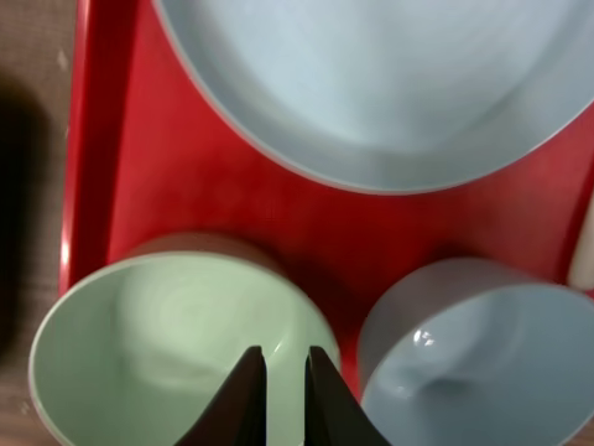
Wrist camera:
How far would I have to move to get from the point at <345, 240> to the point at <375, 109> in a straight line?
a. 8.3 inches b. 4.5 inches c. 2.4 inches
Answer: c. 2.4 inches
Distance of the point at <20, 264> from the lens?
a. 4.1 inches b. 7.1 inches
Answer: b. 7.1 inches
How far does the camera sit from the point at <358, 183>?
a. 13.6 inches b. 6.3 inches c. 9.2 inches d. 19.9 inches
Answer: b. 6.3 inches
